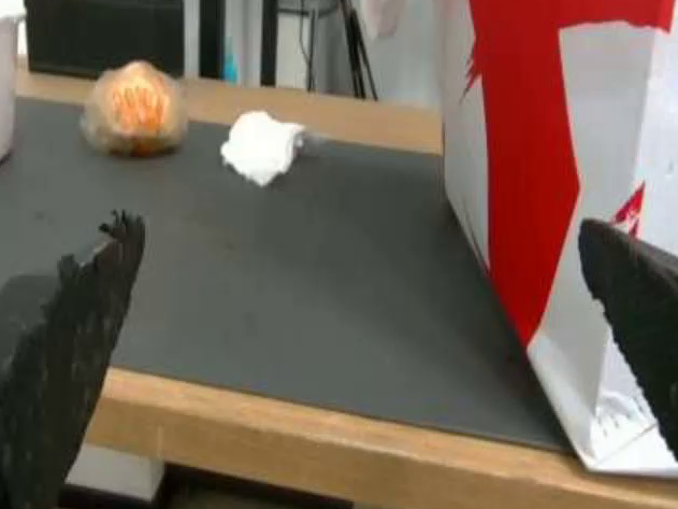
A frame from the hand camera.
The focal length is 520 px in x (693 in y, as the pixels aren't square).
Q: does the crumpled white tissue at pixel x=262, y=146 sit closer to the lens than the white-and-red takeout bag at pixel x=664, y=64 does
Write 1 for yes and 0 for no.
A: 0
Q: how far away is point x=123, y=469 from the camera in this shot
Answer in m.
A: Around 1.169 meters.
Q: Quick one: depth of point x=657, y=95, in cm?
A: Around 18.6 centimeters.
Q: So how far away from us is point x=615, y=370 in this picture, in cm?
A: Around 20.5 centimeters.
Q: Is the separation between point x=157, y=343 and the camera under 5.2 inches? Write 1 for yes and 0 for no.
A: 0
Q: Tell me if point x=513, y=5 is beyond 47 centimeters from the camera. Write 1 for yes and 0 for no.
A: 0
